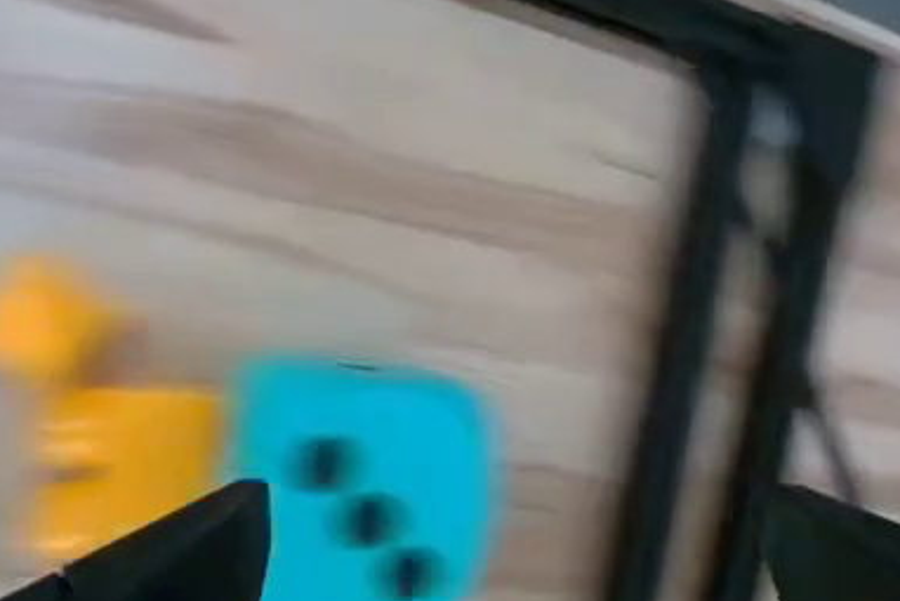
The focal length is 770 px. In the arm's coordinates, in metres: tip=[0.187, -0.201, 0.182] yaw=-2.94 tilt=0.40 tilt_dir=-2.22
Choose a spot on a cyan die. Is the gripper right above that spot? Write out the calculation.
Cyan die: pixel (364, 498)
Spot straight below the gripper: (363, 406)
Gap right in the picture ≈ 0.000 m
Gap up in the picture ≈ -0.026 m
Picture right, in the arm's axes = (cos(yaw), sin(yaw)) = (cos(-2.94), sin(-2.94)) = (-0.980, -0.200)
Picture up, in the arm's axes = (-sin(yaw), cos(yaw)) = (0.200, -0.980)
Move = gap right × picture right + gap up × picture up = 0.000 × (-0.980, -0.200) + (-0.026) × (0.200, -0.980) = (-0.005, 0.025) m
Target = tip + move = (0.187, -0.201) + (-0.005, 0.025) = (0.182, -0.176) m
Distance to move = √((-0.005)² + 0.025²) = 0.025 m
Lined up (within 0.02 m)? 0.025 ≥ 0.02, so no
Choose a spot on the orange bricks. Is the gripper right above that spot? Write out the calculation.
Orange bricks: pixel (83, 404)
Spot straight below the gripper: (363, 406)
Gap right in the picture ≈ -0.081 m
Gap up in the picture ≈ -0.003 m
Picture right, in the arm's axes = (cos(yaw), sin(yaw)) = (cos(-2.94), sin(-2.94)) = (-0.980, -0.200)
Picture up, in the arm's axes = (-sin(yaw), cos(yaw)) = (0.200, -0.980)
Move = gap right × picture right + gap up × picture up = -0.081 × (-0.980, -0.200) + (-0.003) × (0.200, -0.980) = (0.079, 0.019) m
Target = tip + move = (0.187, -0.201) + (0.079, 0.019) = (0.266, -0.182) m
Distance to move = √(0.079² + 0.019²) = 0.081 m
Lined up (within 0.02 m)? 0.081 ≥ 0.02, so no
